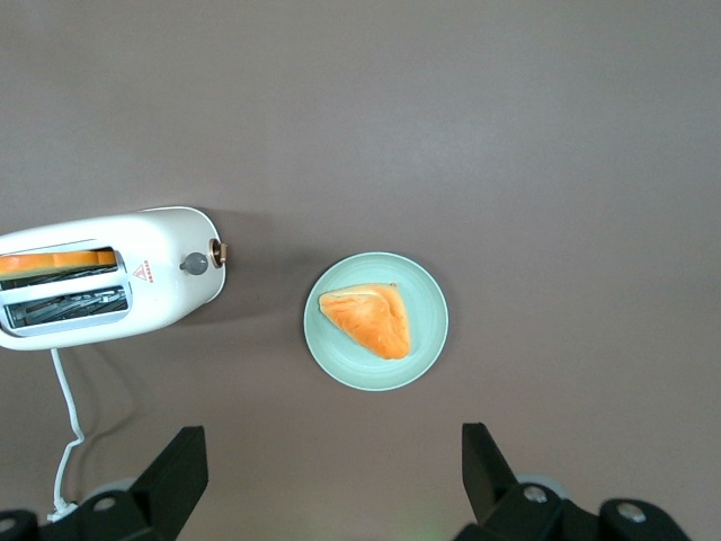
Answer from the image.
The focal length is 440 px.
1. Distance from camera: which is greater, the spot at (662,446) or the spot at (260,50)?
the spot at (662,446)
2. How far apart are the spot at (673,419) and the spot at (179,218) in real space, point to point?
76.2 centimetres
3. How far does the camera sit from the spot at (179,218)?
51.4 centimetres
